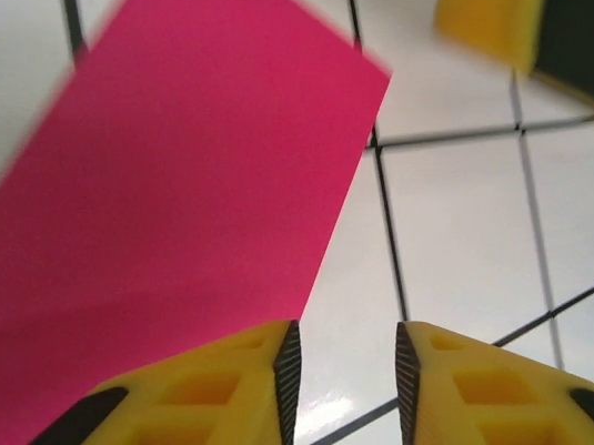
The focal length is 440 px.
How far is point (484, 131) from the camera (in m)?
0.217
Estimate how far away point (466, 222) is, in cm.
20.3
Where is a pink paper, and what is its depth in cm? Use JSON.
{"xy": [162, 216], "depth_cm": 13.0}
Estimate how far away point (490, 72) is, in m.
0.225
